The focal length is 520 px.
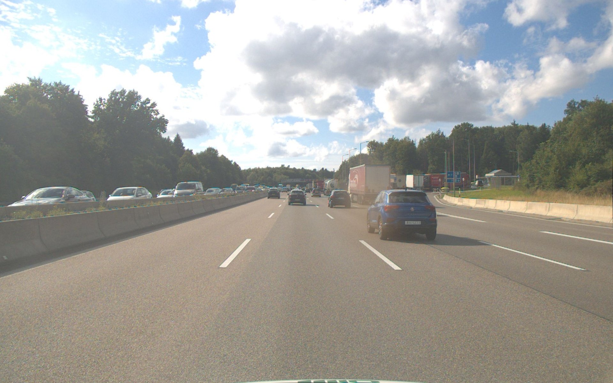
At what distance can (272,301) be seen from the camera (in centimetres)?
714

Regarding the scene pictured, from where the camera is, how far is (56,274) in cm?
917

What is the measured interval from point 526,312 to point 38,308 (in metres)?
6.23

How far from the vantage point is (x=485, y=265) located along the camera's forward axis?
1059 cm

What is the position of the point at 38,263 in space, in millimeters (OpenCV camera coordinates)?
(-5614, 1466, 10593)

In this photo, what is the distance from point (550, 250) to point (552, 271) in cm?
383

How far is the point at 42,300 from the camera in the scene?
23.0 ft

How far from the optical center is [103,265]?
10233mm

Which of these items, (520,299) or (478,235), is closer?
(520,299)

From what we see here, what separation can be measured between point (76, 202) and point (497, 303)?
565 inches

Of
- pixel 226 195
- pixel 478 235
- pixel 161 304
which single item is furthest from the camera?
pixel 226 195

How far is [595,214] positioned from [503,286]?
20901 mm

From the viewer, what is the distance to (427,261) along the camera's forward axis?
11.4m

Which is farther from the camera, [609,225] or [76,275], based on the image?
[609,225]

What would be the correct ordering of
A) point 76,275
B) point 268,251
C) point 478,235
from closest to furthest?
point 76,275 < point 268,251 < point 478,235

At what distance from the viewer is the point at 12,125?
79.0 m

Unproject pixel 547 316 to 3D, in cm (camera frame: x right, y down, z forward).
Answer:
(293, 151, 641)

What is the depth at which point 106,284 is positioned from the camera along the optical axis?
27.1 ft

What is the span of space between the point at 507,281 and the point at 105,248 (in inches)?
385

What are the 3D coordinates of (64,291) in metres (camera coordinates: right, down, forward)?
(-3.68, 1.46, 7.69)

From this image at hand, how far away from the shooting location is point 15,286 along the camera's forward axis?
806 centimetres

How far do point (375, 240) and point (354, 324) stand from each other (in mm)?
9927

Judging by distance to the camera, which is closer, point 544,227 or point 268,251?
point 268,251
